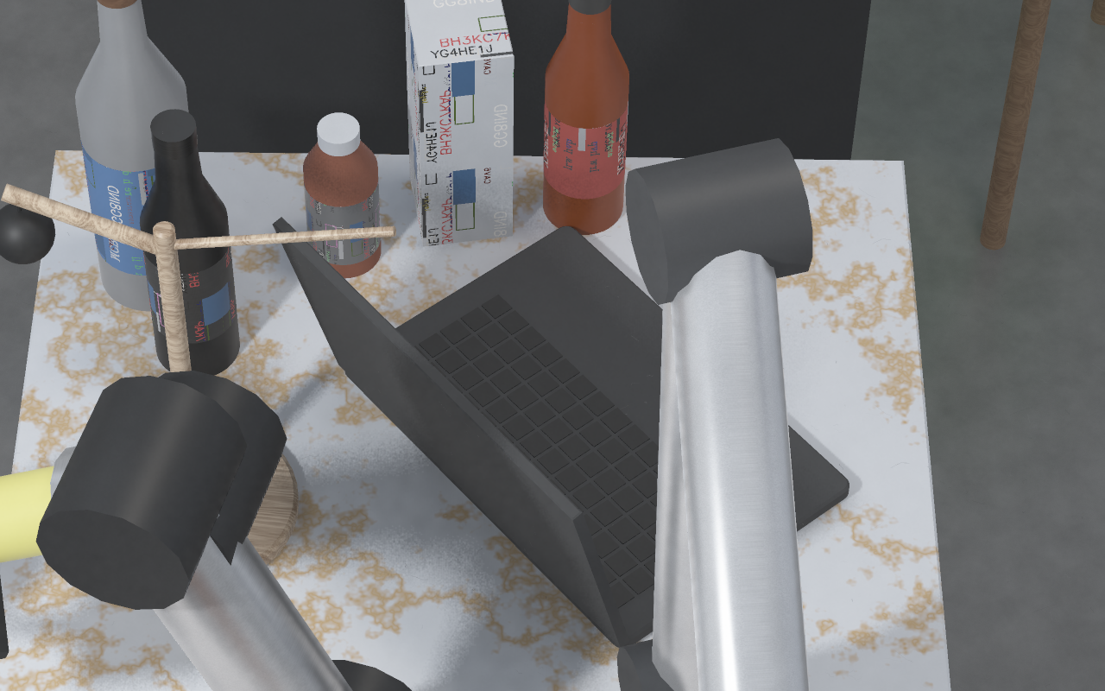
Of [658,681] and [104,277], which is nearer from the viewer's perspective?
[658,681]

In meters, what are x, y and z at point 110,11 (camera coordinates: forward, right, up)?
(2.114, -0.292, 0.220)

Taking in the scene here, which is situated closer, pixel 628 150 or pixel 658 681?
pixel 658 681

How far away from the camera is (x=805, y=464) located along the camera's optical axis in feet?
7.29

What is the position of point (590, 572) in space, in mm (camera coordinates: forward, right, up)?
(2034, 24, -144)

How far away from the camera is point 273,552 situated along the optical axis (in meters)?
2.17

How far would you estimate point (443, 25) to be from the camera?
223.5 centimetres

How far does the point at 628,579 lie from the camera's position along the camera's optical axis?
215.8cm

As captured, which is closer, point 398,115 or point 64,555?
point 64,555

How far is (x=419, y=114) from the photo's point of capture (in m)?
2.25

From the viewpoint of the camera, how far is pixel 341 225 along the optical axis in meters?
2.29

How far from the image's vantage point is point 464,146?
2281mm

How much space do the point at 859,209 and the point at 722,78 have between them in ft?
1.54

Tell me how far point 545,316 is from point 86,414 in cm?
33.3

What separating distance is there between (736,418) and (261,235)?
448 millimetres

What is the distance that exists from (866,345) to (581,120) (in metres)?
0.26

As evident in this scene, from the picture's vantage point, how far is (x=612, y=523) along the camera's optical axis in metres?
2.19
